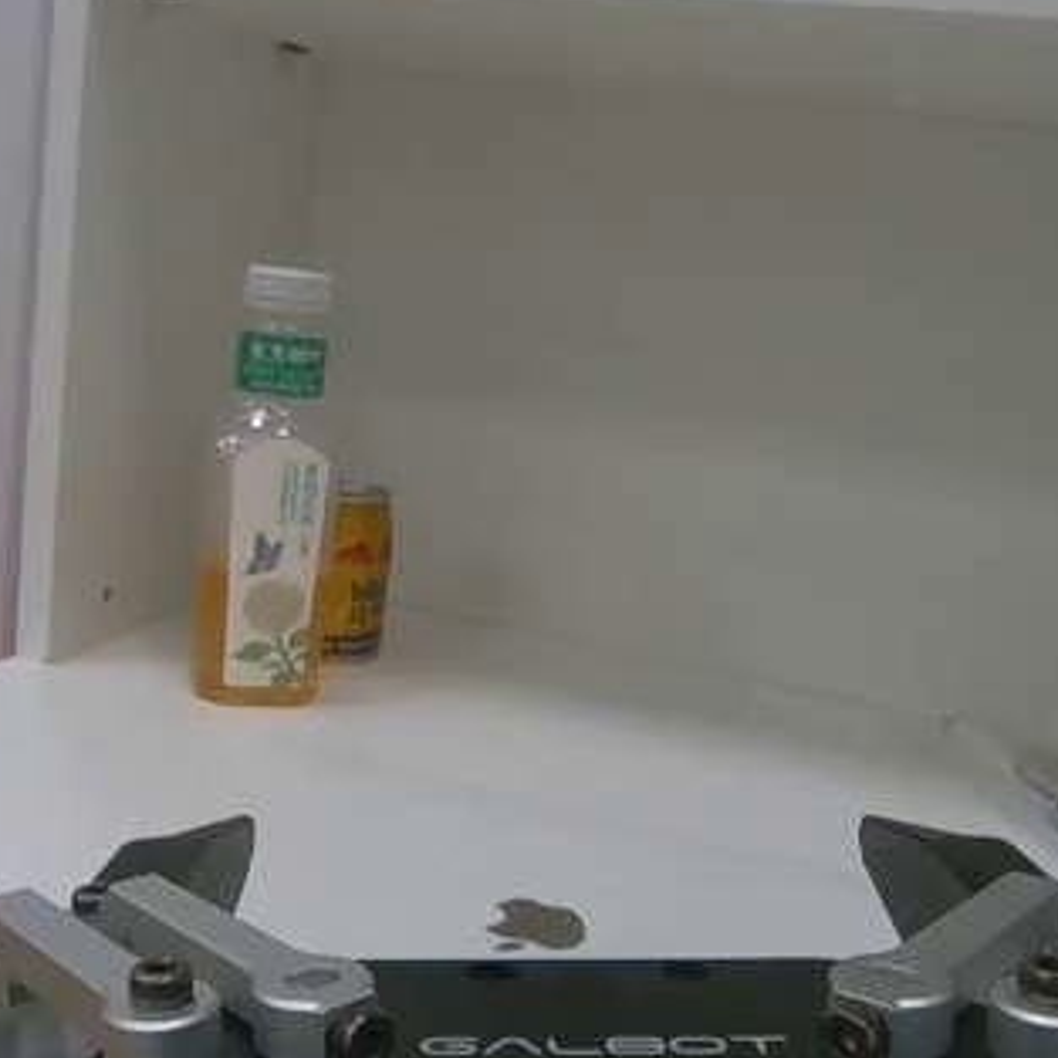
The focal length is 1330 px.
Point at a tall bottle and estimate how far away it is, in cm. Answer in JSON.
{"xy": [272, 478], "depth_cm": 60.4}
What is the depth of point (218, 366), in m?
0.758
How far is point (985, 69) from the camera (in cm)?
57.5
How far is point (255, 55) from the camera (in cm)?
73.3
